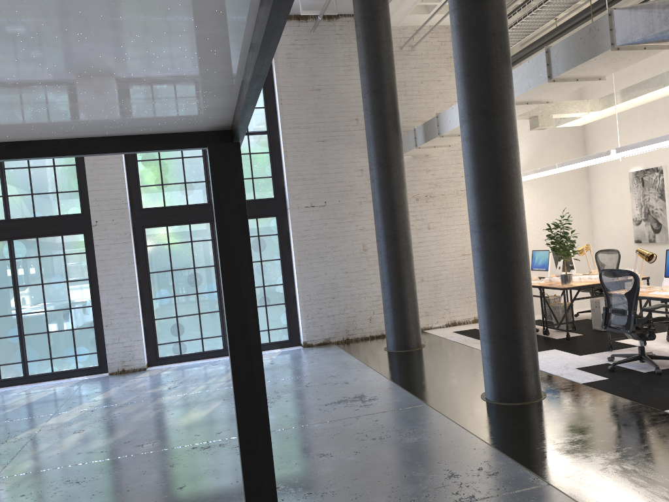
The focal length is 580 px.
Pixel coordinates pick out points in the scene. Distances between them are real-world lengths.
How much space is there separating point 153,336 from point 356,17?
5759 millimetres

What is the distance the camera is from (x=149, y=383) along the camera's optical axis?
794 centimetres

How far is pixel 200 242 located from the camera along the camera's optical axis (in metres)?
9.43

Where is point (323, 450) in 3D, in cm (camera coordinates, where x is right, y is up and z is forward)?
(-9, -154, 467)

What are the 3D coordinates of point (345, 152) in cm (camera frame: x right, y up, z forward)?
(18, 179, 964)

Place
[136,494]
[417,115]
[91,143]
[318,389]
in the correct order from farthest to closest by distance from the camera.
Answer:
[417,115]
[318,389]
[136,494]
[91,143]

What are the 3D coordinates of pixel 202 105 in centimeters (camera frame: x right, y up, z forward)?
(-55, 65, 244)

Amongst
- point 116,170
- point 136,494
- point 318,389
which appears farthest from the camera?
point 116,170

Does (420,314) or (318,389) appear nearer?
(318,389)

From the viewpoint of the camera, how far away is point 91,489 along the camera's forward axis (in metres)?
4.34

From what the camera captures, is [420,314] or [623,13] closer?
[623,13]

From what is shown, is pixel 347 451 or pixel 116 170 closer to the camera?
pixel 347 451

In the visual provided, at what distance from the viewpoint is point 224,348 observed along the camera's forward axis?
9.50 m

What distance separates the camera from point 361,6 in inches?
327

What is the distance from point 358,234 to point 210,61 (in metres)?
7.85

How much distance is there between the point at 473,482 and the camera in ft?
12.5

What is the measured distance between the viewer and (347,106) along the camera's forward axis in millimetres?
9644

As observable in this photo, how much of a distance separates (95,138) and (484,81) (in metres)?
3.71

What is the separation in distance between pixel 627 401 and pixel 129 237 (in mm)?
7039

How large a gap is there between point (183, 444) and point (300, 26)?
22.9 ft

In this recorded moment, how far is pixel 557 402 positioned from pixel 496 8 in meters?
3.65

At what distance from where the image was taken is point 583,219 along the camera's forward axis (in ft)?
35.0

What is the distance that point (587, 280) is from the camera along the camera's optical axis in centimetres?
820
